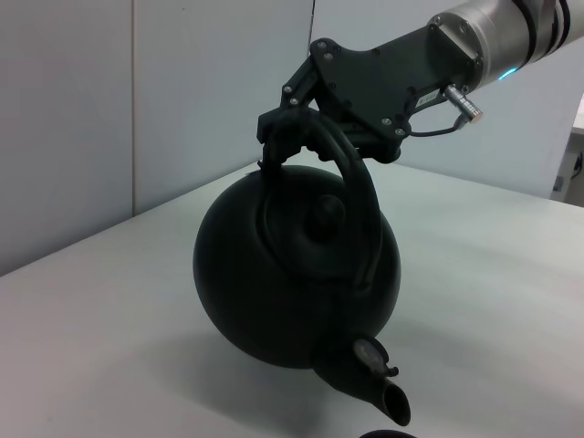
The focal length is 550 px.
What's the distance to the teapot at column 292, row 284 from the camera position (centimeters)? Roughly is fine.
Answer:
30 centimetres
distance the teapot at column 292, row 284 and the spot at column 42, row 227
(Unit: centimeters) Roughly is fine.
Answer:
30 centimetres
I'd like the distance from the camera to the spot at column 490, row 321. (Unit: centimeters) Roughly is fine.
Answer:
48 centimetres
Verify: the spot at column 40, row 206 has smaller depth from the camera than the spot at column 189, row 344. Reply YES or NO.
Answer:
NO
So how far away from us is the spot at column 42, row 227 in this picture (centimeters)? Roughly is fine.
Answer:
50 centimetres
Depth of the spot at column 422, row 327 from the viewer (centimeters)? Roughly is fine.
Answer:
46 centimetres
